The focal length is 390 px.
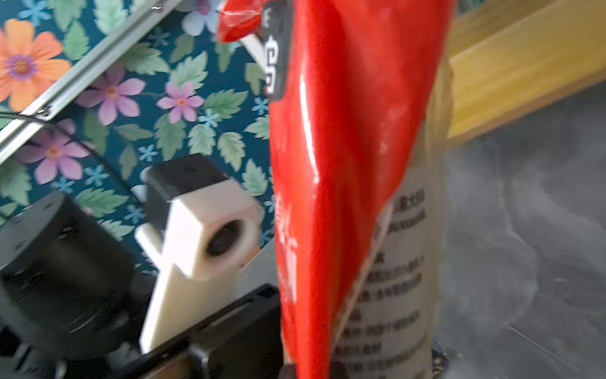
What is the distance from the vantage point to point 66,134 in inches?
23.77

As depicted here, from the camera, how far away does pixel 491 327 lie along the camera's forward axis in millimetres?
391

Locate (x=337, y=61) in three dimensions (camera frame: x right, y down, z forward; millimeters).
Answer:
(6, -20, 65)

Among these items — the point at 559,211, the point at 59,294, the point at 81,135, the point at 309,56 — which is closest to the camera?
the point at 309,56

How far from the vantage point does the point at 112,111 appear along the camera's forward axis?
61.6 cm

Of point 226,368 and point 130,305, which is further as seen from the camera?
point 130,305

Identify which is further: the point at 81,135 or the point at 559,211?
the point at 81,135

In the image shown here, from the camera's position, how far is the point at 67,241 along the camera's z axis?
216 mm

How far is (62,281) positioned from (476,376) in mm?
349

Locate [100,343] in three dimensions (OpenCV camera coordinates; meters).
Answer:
(-0.116, 0.082, 0.234)

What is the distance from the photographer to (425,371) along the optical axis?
9.6 cm

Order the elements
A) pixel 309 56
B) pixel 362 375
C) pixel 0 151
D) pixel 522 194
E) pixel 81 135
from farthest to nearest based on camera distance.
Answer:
1. pixel 81 135
2. pixel 0 151
3. pixel 522 194
4. pixel 362 375
5. pixel 309 56

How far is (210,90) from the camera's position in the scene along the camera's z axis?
658 mm

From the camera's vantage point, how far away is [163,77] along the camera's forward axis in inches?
24.56

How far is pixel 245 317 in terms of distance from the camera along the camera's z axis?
0.209 metres

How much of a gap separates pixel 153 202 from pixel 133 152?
1.751ft

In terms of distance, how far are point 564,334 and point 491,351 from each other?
63 millimetres

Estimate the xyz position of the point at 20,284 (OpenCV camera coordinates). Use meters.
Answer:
(-0.146, 0.045, 0.209)

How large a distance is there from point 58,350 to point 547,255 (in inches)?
16.62

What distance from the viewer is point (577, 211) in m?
0.406

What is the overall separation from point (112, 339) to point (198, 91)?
1.587ft

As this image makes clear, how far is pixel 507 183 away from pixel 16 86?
2.230 feet

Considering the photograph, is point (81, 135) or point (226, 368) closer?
point (226, 368)
